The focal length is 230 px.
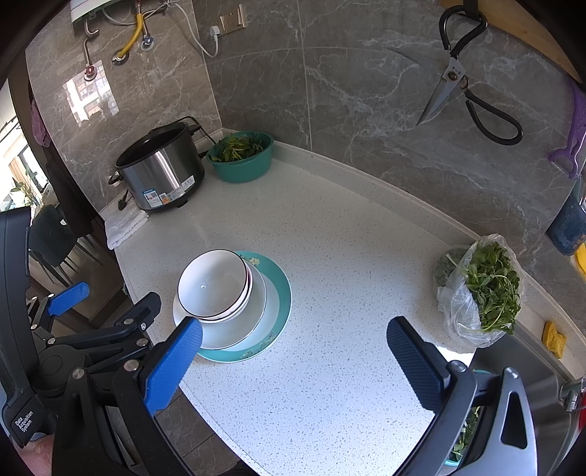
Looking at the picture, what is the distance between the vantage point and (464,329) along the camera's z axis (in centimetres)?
28.8

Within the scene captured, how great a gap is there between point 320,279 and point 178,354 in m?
0.346

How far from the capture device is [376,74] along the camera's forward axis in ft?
0.982

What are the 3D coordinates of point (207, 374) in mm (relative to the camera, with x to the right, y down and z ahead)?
(-144, 204, 324)

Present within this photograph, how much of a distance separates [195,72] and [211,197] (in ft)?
1.569

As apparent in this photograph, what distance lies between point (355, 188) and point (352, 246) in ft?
0.565

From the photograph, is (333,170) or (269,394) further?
(333,170)

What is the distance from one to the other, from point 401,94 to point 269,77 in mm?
348

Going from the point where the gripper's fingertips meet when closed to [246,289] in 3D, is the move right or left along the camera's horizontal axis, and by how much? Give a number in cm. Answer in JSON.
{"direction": "left", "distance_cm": 6.7}

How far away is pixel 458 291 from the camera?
0.295 meters

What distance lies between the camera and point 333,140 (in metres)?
0.491

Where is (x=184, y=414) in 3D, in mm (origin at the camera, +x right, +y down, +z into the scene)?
(-618, 920, 939)

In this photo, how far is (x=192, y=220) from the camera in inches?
21.38

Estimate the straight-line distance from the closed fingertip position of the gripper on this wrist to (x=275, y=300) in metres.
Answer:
0.253

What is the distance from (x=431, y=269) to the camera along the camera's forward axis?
405 millimetres

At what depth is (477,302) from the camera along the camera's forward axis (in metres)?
0.279

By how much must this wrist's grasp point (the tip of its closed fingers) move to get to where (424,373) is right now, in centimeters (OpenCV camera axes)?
(5.2, 1.1, -6.0)

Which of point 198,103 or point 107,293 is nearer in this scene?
point 198,103

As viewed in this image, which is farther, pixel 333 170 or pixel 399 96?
pixel 333 170

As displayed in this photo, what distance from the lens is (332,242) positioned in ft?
1.516

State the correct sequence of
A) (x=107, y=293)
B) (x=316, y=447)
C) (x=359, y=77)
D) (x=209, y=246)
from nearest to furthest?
(x=316, y=447)
(x=359, y=77)
(x=209, y=246)
(x=107, y=293)

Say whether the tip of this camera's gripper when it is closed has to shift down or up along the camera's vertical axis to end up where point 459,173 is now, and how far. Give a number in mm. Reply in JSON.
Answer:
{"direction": "up", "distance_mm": 192}

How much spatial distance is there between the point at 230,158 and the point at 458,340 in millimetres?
701

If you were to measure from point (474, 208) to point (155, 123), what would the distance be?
0.923 metres

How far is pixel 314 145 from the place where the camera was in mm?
543

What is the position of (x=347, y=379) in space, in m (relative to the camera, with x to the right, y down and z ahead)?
(0.088, 0.199, 0.310)

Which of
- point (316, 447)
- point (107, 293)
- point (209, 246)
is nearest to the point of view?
point (316, 447)
